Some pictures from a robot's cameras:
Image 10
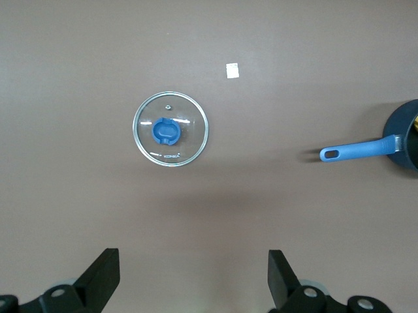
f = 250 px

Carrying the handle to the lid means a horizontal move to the left in the frame.
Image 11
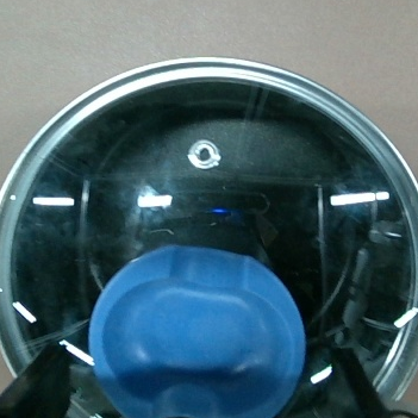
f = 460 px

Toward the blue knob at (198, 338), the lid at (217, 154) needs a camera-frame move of 0.00 meters left, 0.05 meters down and 0.04 meters back.
